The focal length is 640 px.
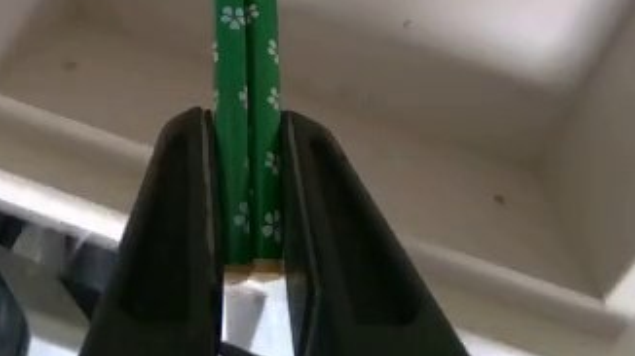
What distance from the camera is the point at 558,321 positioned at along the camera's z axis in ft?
1.101

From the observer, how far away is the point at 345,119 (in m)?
0.434

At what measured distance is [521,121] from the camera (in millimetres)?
447

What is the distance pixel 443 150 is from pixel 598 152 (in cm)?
9.0

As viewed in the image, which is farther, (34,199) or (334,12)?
(334,12)

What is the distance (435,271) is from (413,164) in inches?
3.95

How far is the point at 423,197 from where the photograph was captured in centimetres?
37.7

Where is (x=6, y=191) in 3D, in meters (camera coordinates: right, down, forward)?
(-0.141, 0.007, 0.273)

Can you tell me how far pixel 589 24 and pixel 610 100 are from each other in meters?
0.056

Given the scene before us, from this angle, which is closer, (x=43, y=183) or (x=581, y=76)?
(x=43, y=183)

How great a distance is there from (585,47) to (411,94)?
0.343ft

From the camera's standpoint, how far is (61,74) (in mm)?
338

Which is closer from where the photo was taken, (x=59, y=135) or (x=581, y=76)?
(x=59, y=135)

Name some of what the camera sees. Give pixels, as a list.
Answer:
- chopsticks [240,51]

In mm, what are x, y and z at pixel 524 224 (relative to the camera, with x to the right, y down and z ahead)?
(113, 25, 383)

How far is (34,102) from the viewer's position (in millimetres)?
305

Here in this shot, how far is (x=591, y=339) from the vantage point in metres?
0.334

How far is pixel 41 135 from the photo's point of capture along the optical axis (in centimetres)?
29.8
